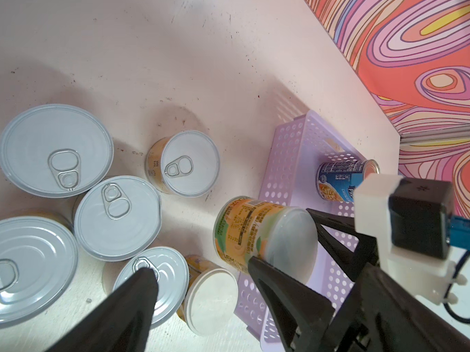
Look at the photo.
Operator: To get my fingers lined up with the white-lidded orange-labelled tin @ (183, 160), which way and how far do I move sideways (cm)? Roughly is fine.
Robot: 9 centimeters to the left
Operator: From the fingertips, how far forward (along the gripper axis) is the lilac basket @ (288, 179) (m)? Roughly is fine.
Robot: 0.25 meters
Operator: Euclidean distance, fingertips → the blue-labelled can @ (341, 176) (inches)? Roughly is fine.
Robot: 17 inches
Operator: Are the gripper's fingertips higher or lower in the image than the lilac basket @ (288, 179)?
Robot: lower
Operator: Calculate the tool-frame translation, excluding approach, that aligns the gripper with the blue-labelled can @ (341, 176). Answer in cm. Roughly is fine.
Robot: 17 centimeters to the right, then 17 centimeters down
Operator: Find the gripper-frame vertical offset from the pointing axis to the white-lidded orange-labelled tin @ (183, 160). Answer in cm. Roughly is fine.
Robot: 4 centimeters down
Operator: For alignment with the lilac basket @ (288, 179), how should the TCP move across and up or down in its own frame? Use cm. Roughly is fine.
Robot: 5 centimeters to the right, then 12 centimeters down
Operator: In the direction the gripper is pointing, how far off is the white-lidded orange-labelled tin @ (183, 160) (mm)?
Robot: 171 millimeters
